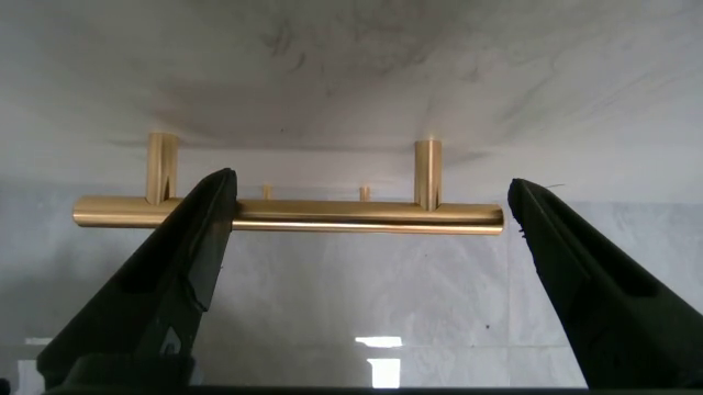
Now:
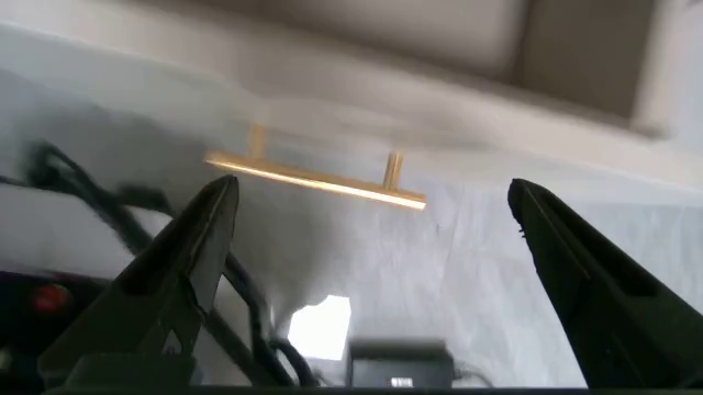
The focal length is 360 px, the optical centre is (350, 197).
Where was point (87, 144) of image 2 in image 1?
[47, 304]
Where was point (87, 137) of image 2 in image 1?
[46, 296]
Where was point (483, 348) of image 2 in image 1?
out of view
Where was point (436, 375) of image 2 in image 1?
out of view
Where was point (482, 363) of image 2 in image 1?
out of view
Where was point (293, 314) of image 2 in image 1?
out of view
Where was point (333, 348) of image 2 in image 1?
out of view
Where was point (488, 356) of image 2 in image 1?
out of view
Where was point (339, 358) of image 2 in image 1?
out of view
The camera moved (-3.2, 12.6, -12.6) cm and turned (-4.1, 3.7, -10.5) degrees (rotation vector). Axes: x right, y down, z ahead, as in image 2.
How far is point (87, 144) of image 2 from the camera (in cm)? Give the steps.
In image 1: (47, 304)
Lens distortion: small
Without the rotation = (47, 304) rotated by (4.1, -3.7, 10.5) degrees = (-4, 221)
Shift in x = -4 - 87 = -91 px
Pixels from centre = -4 - 350 = -354 px
Depth = (focal length * move right - pixels from centre * move ahead) / shift = (360 * (-3.2) - (-354) * (-12.6)) / (-91) = (-1152 - 4460.4) / (-91) = -5612.4 / (-91) = 61.7 cm
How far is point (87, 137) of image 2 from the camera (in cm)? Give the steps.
In image 1: (46, 296)
Lens distortion: small
Without the rotation = (46, 296) rotated by (4.1, -3.7, 10.5) degrees = (-4, 212)
Shift in x = -4 - 87 = -91 px
Pixels from centre = -4 - 350 = -354 px
Depth = (focal length * move right - pixels from centre * move ahead) / shift = (360 * (-3.2) - (-354) * (-12.6)) / (-91) = (-1152 - 4460.4) / (-91) = -5612.4 / (-91) = 61.7 cm
